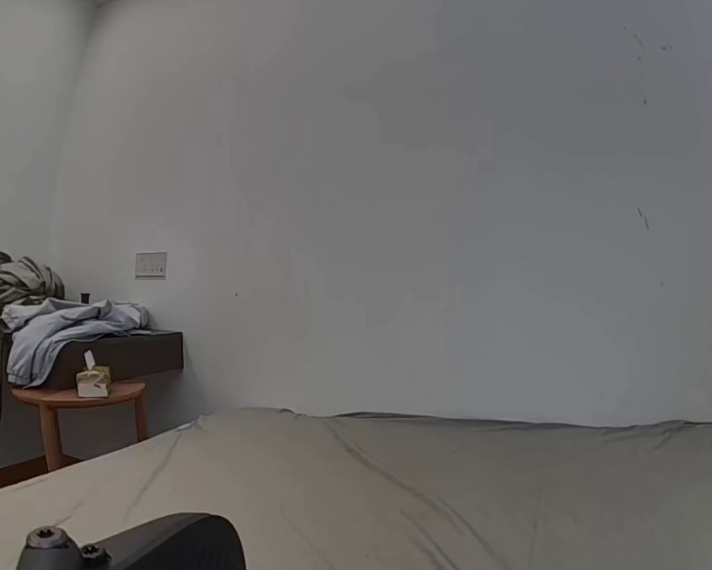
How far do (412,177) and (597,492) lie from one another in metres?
1.088

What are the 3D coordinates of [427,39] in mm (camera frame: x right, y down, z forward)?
(201, -853, 1528)

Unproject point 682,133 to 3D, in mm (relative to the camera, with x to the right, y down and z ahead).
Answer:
(997, -498, 1210)

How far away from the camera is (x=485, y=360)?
142.1cm

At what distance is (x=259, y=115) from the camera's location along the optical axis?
1.744 meters

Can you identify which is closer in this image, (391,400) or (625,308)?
(625,308)

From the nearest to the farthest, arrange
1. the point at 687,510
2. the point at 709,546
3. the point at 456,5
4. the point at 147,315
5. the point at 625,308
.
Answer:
the point at 709,546 < the point at 687,510 < the point at 625,308 < the point at 456,5 < the point at 147,315

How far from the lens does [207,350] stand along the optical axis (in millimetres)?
1783

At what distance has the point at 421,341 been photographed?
149.6 centimetres

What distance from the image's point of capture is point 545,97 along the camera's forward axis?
1377 mm

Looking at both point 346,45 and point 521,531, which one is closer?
point 521,531

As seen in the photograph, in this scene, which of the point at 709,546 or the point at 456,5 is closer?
the point at 709,546

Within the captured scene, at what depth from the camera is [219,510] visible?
32.78 inches

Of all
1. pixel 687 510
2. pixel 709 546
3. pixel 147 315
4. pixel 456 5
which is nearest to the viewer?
pixel 709 546

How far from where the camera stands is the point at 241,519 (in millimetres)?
802

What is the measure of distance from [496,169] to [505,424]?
0.792 metres

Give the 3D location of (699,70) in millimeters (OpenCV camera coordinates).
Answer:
(1078, -741, 1187)

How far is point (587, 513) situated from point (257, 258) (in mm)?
1339

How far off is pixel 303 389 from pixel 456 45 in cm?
127.5

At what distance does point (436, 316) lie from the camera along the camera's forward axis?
4.859ft

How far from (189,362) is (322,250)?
2.293 feet

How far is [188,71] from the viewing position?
1895 millimetres

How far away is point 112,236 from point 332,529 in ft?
5.599
